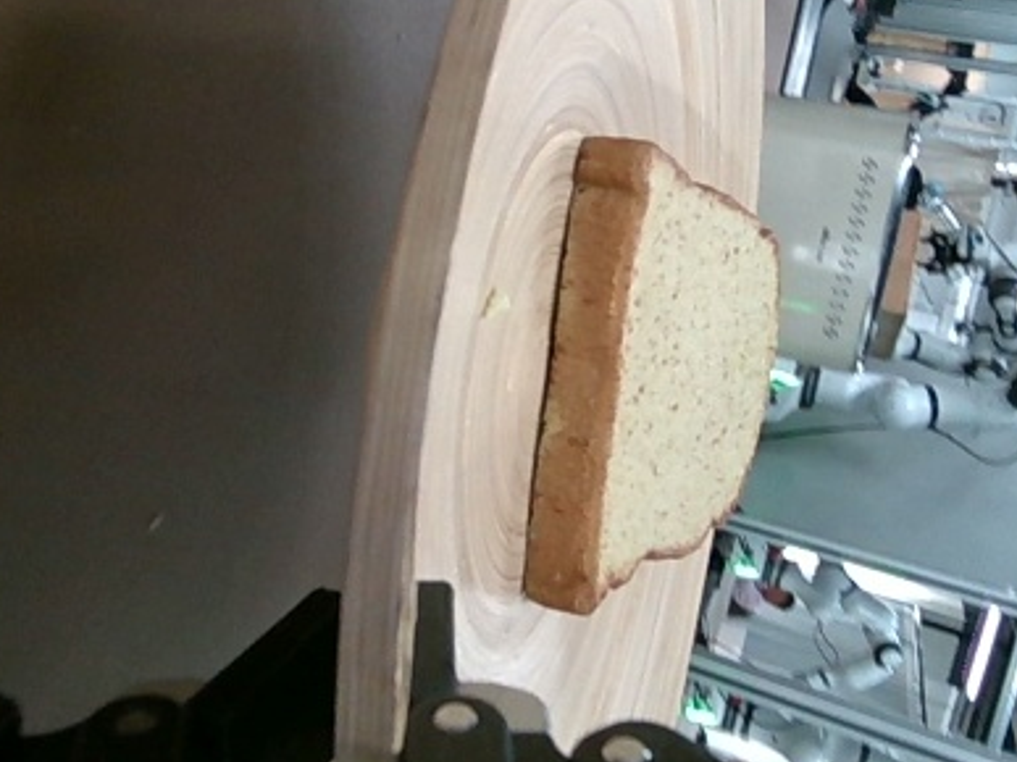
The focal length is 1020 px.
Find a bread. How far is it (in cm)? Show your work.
Location: (647, 377)
Opposite edges: (632, 577), (684, 173)
Span in the image = √((684 - 632)² + (577 - 173)²) = 407 px
Physical span ≈ 9.3 cm
Depth = focal length · physical span / span in the image = 1020 · 9.3 / 407 = 23.3 cm
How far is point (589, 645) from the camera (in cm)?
25.1
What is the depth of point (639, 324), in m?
0.219
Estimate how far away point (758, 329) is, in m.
0.289
